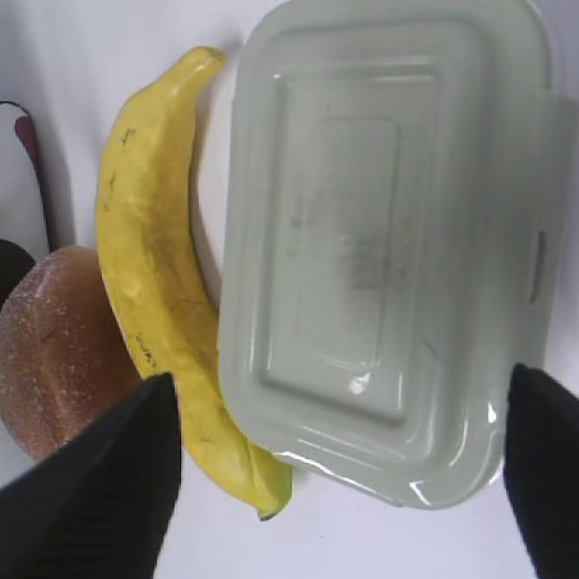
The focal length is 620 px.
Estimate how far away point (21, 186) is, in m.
0.327
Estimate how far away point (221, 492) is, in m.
0.293
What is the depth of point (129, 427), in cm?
9.4
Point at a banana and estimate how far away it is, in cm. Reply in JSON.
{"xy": [163, 311], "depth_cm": 25.8}
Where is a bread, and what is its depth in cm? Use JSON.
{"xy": [61, 366], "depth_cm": 26.2}
